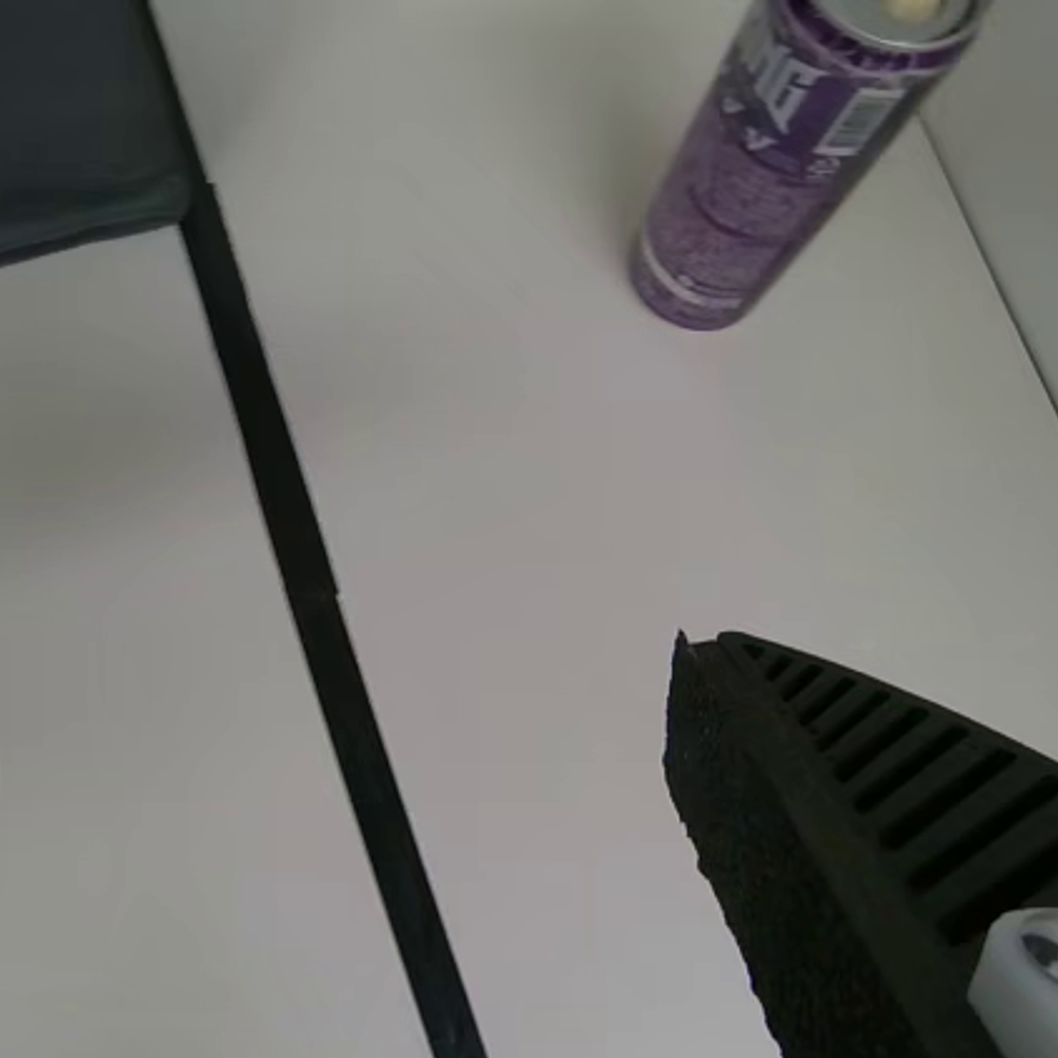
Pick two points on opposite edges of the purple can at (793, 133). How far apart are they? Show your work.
Real size ≈ 5.6 cm
Edges: (717, 71), (854, 184)
Size in the image = √((854 − 717)² + (184 − 71)²) = 178 px
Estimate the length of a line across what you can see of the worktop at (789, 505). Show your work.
Real size ≈ 29.7 cm
Edges: (358, 648), (1056, 418)
Size in the image = √((1056 − 358)² + (648 − 418)²) = 735 px
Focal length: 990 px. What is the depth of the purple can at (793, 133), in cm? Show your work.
Distance = focal length × real size / size in the image = 990 × 5.6 / 178 = 31.1 cm
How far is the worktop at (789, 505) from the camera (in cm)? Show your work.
Distance = focal length × real size / size in the image = 990 × 29.7 / 735 = 40.0 cm
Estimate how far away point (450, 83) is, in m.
0.410
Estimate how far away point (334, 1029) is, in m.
0.336
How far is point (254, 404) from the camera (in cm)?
37.8
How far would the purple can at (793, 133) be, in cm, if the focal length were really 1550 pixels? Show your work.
Distance = focal length × real size / size in the image = 1550 × 5.6 / 178 = 48.8 cm
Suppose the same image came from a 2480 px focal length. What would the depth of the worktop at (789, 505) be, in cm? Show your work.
Distance = focal length × real size / size in the image = 2480 × 29.7 / 735 = 100.2 cm
